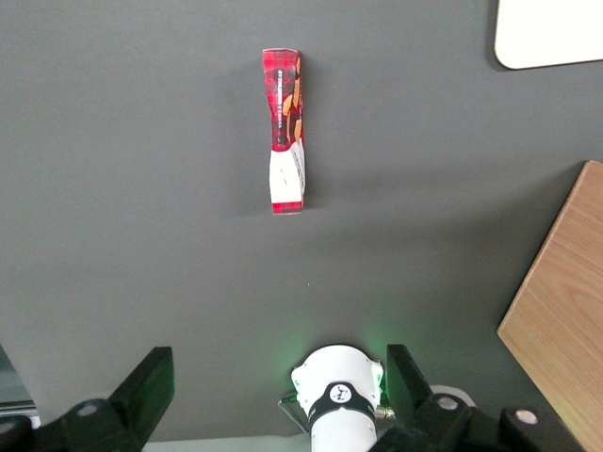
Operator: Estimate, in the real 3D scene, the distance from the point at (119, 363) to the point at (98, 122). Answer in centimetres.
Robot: 50.4 centimetres or so.
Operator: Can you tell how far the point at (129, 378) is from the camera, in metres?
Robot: I'd estimate 0.122 metres.
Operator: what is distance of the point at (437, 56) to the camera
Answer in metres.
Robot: Looks like 0.524 metres.
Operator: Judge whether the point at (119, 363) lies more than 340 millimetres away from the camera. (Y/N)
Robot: Y.
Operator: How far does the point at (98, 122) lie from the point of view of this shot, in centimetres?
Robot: Its depth is about 56.6 centimetres.
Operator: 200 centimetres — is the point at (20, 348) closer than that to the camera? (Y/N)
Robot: Y.
